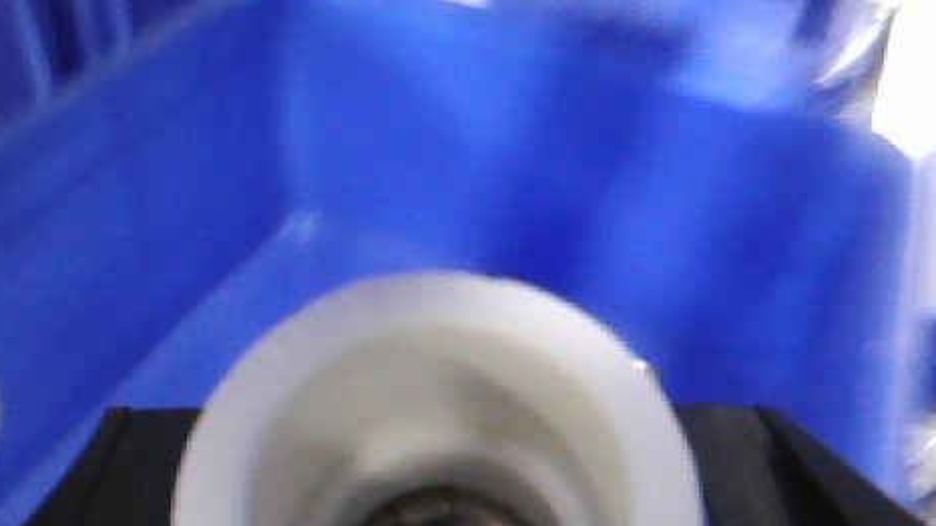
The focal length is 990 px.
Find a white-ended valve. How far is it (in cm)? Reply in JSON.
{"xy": [440, 520], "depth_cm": 10.7}
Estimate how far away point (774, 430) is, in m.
0.103
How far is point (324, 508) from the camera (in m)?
0.101
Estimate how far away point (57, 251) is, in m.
0.404
